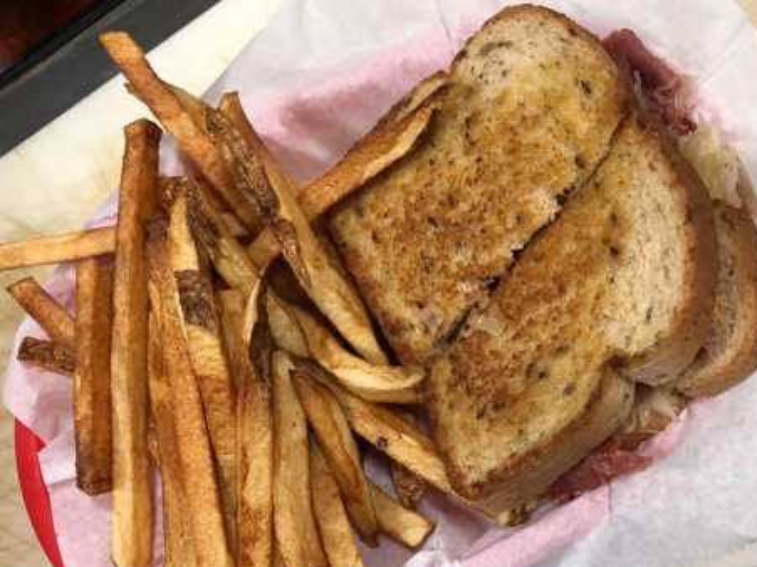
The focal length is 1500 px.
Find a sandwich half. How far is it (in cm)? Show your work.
Position in the image: (578, 327)
Edge pixels: (464, 495), (689, 166)
Apparent size = √((689 − 464)² + (495 − 166)²) = 399 px
Actual size ≈ 11.1 cm
Distance from the camera = focal length × actual size ÷ apparent size = 1500 × 11.1 ÷ 399 = 41.7 cm
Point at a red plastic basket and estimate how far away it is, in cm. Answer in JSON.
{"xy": [37, 495], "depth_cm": 47.2}
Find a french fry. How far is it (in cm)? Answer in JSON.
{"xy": [131, 361], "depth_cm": 42.8}
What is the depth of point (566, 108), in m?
0.432
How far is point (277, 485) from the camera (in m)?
0.406
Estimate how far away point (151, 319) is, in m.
0.433
